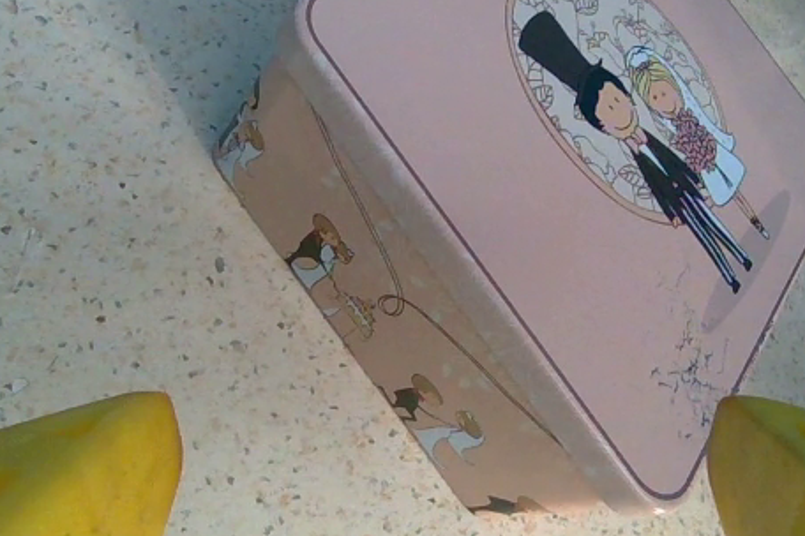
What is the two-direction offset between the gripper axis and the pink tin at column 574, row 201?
right by 0.04 m, then down by 0.03 m
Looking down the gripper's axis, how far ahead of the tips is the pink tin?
0.12 m
